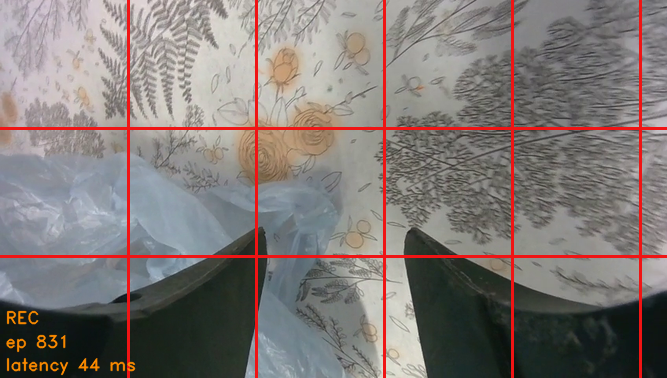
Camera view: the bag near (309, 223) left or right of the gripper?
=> left
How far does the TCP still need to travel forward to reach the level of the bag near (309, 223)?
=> 34mm
